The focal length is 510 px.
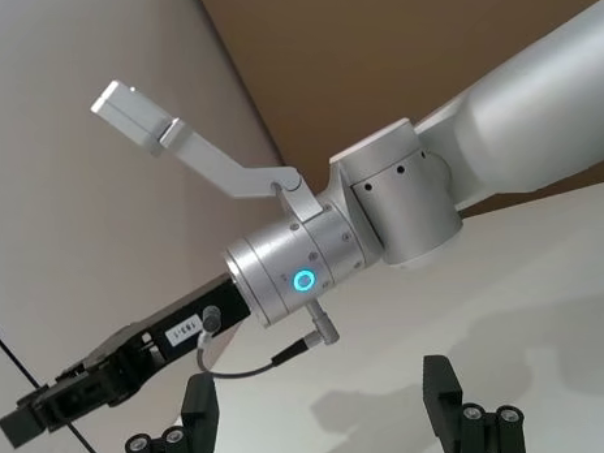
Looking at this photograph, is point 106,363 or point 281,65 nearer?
point 106,363

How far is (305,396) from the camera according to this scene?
1.771ft

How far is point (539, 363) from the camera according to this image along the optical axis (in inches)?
17.05

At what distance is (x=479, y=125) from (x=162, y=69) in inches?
21.67

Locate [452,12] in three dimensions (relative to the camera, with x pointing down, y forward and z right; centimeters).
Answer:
(-28.5, 67.4, 20.0)

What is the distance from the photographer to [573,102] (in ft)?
0.874

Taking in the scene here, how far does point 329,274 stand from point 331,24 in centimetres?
54.6

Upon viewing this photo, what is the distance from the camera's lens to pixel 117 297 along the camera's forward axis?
0.582 meters

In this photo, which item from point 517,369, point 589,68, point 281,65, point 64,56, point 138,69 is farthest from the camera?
point 281,65

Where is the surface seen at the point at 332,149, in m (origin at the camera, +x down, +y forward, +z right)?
(-0.128, 0.846, 0.050)

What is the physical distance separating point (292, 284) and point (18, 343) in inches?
12.72

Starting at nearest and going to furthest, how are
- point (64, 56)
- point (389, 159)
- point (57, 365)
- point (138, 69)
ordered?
1. point (389, 159)
2. point (57, 365)
3. point (64, 56)
4. point (138, 69)

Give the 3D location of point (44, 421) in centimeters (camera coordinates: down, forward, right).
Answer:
(9.7, 25.6, -12.8)

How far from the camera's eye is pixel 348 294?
689 mm

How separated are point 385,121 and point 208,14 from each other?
13.18 inches

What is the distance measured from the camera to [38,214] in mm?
523

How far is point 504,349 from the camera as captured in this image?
468 mm

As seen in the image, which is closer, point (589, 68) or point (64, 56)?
point (589, 68)

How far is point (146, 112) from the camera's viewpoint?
0.292 meters

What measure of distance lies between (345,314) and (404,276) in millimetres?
92

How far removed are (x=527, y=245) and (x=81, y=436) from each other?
52.5 cm

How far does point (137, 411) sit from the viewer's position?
1.867 feet

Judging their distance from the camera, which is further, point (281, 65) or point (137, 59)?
point (281, 65)
